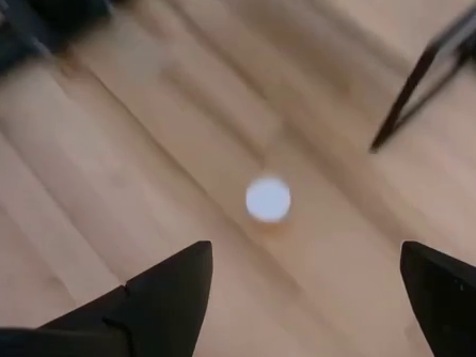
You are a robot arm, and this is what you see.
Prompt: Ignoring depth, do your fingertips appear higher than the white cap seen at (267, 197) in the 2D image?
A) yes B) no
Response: B)

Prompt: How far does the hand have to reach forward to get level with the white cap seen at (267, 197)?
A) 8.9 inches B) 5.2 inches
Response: A)

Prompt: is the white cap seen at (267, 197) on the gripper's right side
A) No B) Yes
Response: A)

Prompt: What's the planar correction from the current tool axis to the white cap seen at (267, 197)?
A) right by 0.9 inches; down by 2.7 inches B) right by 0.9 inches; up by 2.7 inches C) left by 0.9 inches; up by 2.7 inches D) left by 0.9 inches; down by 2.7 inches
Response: D)

